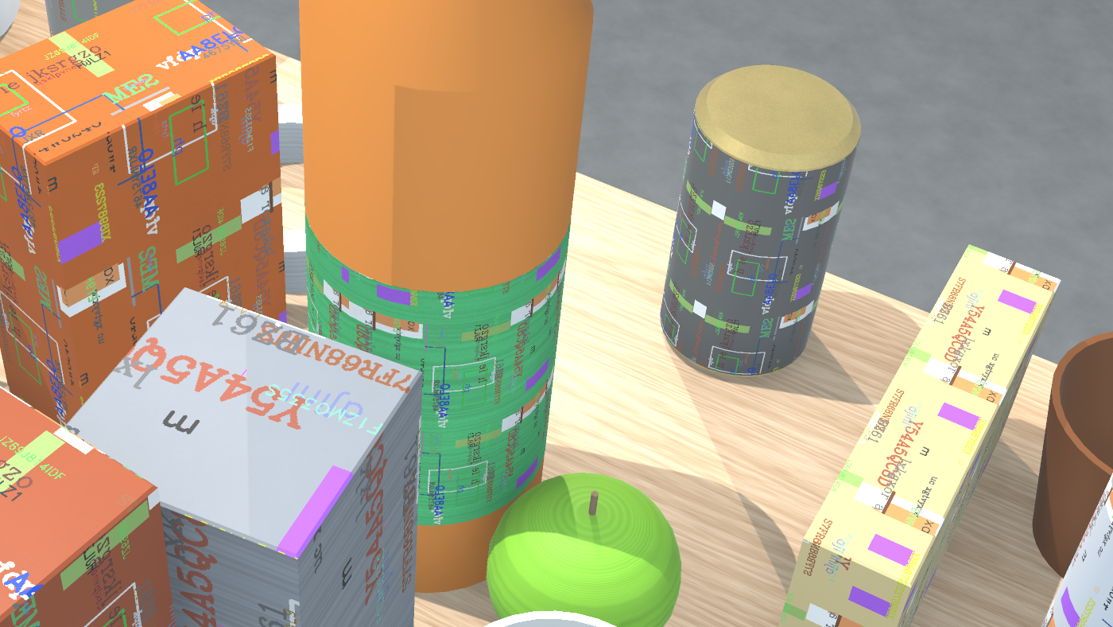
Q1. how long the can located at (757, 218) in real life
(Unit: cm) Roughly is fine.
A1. 13cm

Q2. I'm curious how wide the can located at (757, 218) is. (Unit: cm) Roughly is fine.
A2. 6cm

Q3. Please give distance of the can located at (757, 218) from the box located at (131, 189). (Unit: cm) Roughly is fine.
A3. 24cm

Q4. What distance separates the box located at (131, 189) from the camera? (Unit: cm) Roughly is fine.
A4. 59cm

